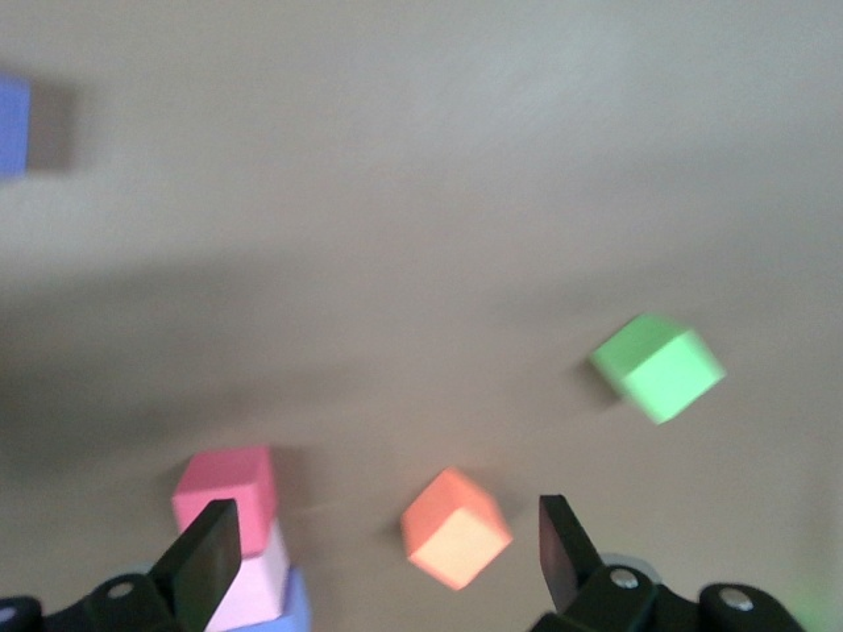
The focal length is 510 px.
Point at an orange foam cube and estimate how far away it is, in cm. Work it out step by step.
Pixel: (455, 527)
Edge pixels: (418, 496), (488, 566)
Size in the image = √((488 - 418)² + (566 - 496)²) = 99 px
Real size ≈ 8.4 cm
Distance = focal length × real size / size in the image = 510 × 8.4 / 99 = 43.3 cm
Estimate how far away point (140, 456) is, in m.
0.425
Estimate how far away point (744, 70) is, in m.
0.416
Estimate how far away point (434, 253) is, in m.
0.418
